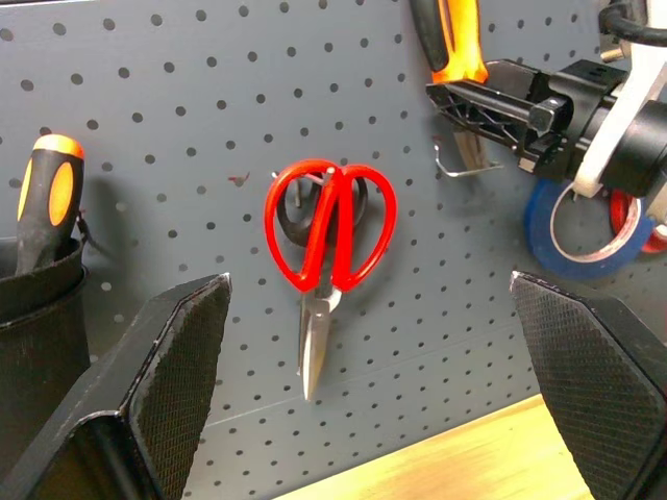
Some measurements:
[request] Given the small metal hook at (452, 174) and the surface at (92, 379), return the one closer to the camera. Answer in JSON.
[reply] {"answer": "surface at (92, 379)"}
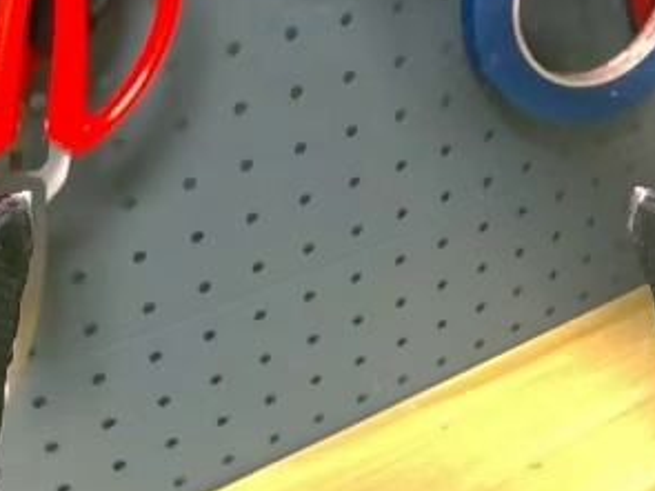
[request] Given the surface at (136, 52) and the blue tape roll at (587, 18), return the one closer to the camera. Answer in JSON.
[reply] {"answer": "surface at (136, 52)"}
